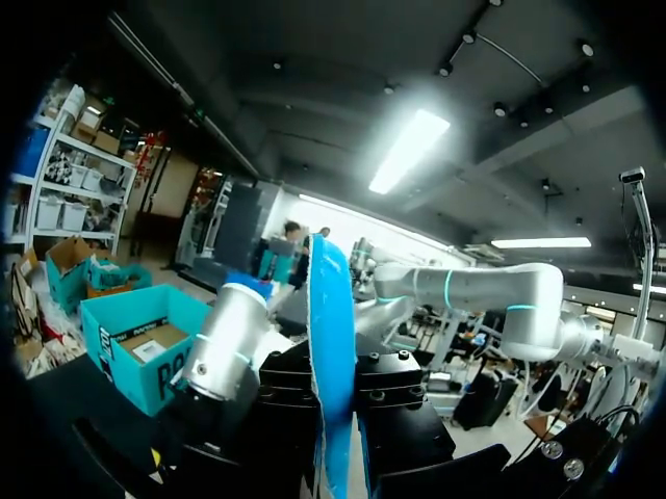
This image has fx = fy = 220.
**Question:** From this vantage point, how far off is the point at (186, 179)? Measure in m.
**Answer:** Approximately 3.16 m.

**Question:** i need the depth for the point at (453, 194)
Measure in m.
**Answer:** Approximately 3.03 m.

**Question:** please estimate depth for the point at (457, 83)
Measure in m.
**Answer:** I'd estimate 1.23 m.

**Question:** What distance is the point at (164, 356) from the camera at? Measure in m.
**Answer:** Its depth is about 0.32 m.

